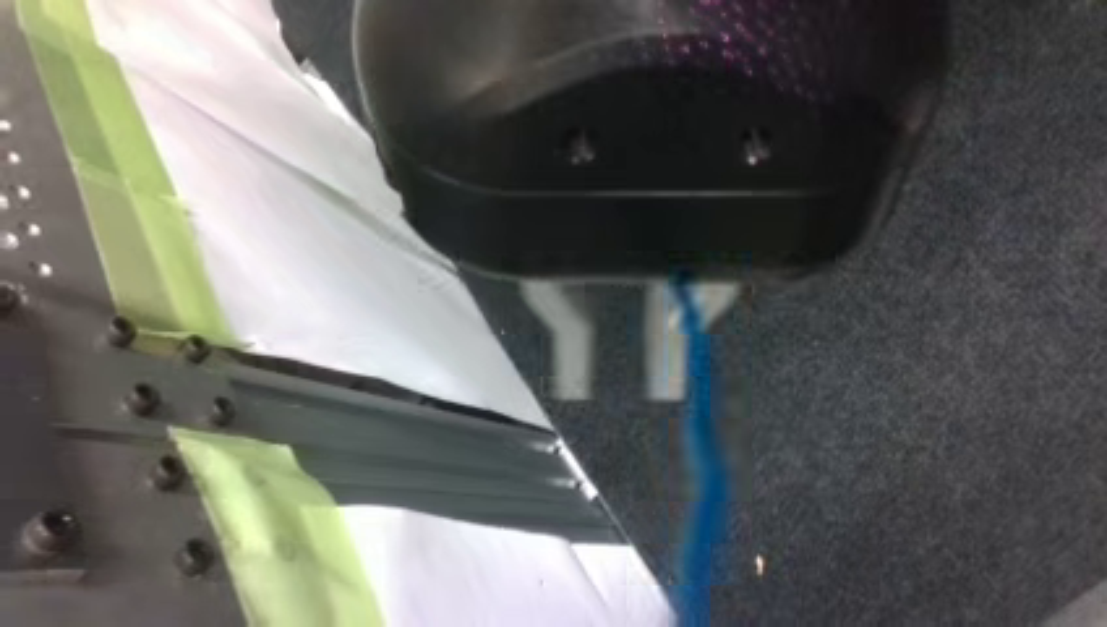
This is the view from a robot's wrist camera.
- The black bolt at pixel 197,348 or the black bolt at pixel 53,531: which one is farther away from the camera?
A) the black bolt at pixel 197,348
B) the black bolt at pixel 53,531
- A
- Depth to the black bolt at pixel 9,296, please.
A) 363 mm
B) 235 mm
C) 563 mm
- B
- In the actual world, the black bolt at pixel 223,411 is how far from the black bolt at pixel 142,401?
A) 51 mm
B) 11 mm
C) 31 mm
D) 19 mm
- C
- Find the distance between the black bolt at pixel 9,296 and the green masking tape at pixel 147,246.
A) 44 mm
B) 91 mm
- B
